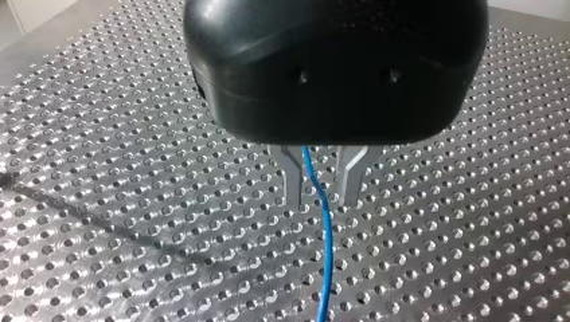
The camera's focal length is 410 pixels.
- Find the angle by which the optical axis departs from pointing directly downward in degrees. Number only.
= 44
